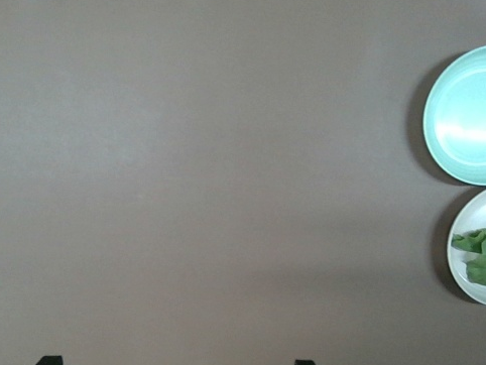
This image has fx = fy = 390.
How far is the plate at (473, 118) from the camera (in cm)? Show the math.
True span ≈ 19.1 cm
Edges: (473, 50), (473, 184)
Apparent span = 184 − 50 = 134 px
Depth = focal length × true span / apparent span = 390 × 19.1 / 134 = 55.6 cm
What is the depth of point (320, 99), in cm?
59.0
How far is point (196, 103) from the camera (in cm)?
59.6
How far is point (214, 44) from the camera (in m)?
0.582
